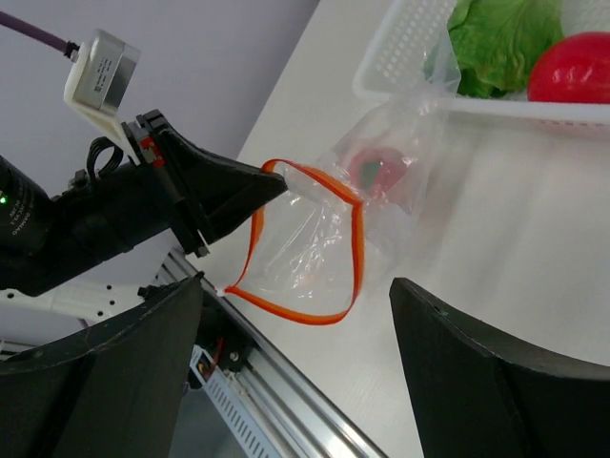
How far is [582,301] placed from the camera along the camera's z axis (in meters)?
0.308

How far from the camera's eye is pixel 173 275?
0.810 meters

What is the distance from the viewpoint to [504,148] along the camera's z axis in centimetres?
40.3

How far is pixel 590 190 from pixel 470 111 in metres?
0.131

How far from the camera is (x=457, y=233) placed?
0.406 meters

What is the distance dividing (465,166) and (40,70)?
70.2 centimetres

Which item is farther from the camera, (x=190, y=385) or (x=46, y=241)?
(x=190, y=385)

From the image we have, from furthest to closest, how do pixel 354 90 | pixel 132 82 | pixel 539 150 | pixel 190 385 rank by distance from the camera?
1. pixel 132 82
2. pixel 190 385
3. pixel 354 90
4. pixel 539 150

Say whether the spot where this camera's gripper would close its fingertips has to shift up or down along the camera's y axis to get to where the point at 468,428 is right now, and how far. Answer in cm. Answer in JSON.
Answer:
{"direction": "down", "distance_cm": 2.2}

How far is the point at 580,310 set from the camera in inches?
12.10

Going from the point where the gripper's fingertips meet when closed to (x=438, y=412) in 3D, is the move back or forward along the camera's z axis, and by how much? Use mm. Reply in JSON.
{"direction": "back", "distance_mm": 52}

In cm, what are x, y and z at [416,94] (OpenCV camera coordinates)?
(11.2, -13.7, 37.2)

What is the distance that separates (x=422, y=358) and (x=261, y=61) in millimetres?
875

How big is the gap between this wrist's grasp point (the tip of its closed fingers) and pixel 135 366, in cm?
7.3

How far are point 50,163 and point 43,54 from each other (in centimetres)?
18.5

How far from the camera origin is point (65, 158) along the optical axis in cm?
69.4

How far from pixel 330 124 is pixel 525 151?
31.8 centimetres

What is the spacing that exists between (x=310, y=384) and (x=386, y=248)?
0.640ft

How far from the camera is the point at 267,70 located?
0.872 metres

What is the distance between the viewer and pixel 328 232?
1.745 feet

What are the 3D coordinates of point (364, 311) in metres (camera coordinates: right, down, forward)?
(0.072, 0.095, 0.451)

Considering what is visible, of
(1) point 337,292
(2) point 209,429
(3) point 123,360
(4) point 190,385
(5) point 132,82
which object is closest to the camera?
(3) point 123,360

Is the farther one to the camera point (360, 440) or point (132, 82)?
point (132, 82)

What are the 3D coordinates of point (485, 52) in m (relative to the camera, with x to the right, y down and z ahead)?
(0.180, -0.178, 0.367)

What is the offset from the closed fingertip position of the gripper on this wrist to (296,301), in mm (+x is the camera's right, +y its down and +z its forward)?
(-8, 79, 385)

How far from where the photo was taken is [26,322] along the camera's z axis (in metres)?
0.733
